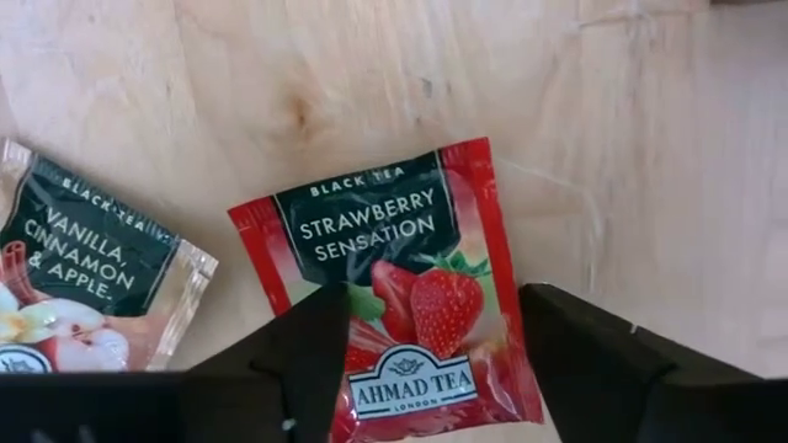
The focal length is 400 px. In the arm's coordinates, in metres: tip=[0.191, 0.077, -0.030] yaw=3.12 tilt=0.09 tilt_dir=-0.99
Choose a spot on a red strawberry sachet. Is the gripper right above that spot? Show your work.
Red strawberry sachet: pixel (394, 271)
Spot straight below the gripper: (434, 290)
Gap right in the image ≈ -0.010 m
Gap up in the image ≈ 0.012 m
Image right, in the arm's axes = (cos(yaw), sin(yaw)) = (cos(3.12), sin(3.12)) = (-1.000, 0.022)
Image up, in the arm's axes = (-sin(yaw), cos(yaw)) = (-0.022, -1.000)
Move = gap right × image right + gap up × image up = -0.010 × (-1.000, 0.022) + 0.012 × (-0.022, -1.000) = (0.010, -0.012) m
New position = tip + move = (0.191, 0.077) + (0.010, -0.012) = (0.201, 0.065) m
Length of the move = √(0.010² + (-0.012)²) = 0.016 m
Lined up (within 0.02 m)? 0.016 < 0.02, so yes
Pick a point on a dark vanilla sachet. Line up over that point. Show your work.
Dark vanilla sachet: pixel (86, 277)
Spot straight below the gripper: (434, 290)
Gap right in the image ≈ -0.081 m
Gap up in the image ≈ 0.009 m
Image right, in the arm's axes = (cos(yaw), sin(yaw)) = (cos(3.12), sin(3.12)) = (-1.000, 0.022)
Image up, in the arm's axes = (-sin(yaw), cos(yaw)) = (-0.022, -1.000)
Move = gap right × image right + gap up × image up = -0.081 × (-1.000, 0.022) + 0.009 × (-0.022, -1.000) = (0.081, -0.011) m
New position = tip + move = (0.191, 0.077) + (0.081, -0.011) = (0.272, 0.066) m
Length of the move = √(0.081² + (-0.011)²) = 0.082 m
Lined up to begin with (within 0.02 m)? 0.082 ≥ 0.02, so no
